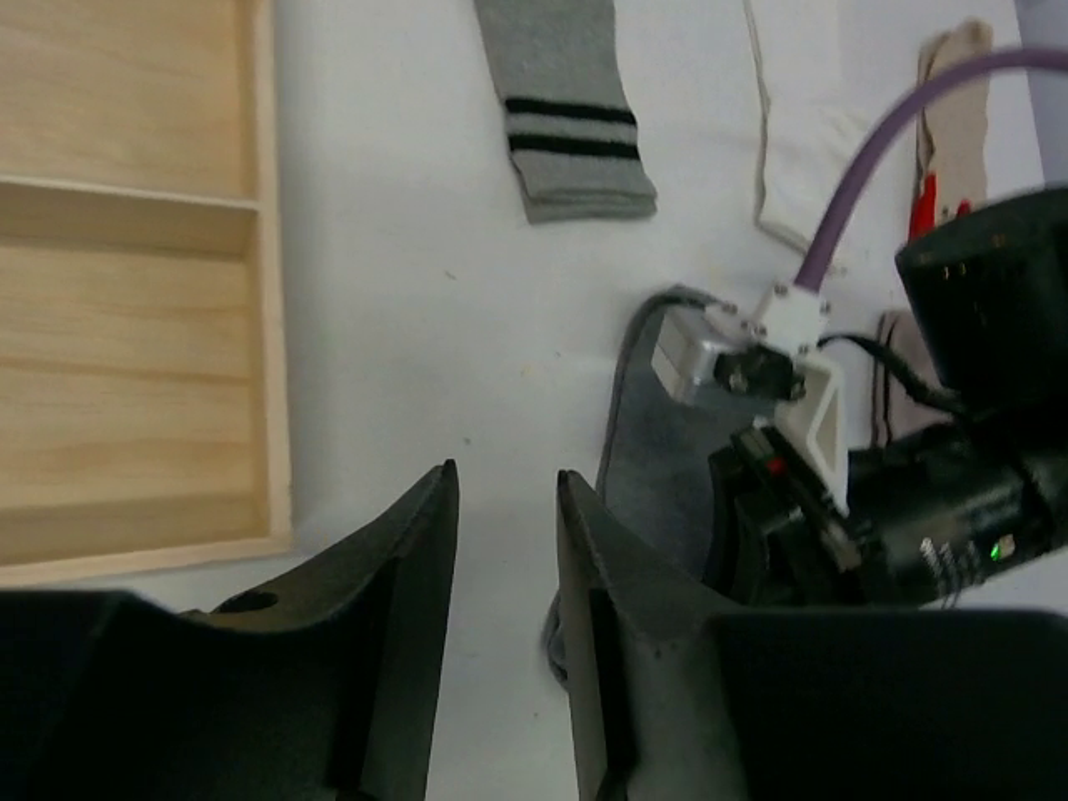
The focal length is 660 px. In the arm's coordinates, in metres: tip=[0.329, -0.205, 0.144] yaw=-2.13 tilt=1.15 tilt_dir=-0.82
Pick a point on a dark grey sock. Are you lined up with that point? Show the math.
Dark grey sock: at (659, 451)
Where the gripper would land if it went straight down: (351, 504)
Gap right in the picture ≈ 0.156 m
Gap up in the picture ≈ 0.032 m
Picture right, in the arm's axes = (cos(yaw), sin(yaw)) = (cos(-2.13), sin(-2.13)) = (-0.531, -0.848)
Picture up, in the arm's axes = (-sin(yaw), cos(yaw)) = (0.848, -0.531)
Move = gap right × picture right + gap up × picture up = 0.156 × (-0.531, -0.848) + 0.032 × (0.848, -0.531) = (-0.056, -0.149) m
Target = tip + move = (0.329, -0.205) + (-0.056, -0.149) = (0.273, -0.354) m
Distance to move = √((-0.056)² + (-0.149)²) = 0.159 m
Lined up (within 0.02 m)? 0.159 ≥ 0.02, so no
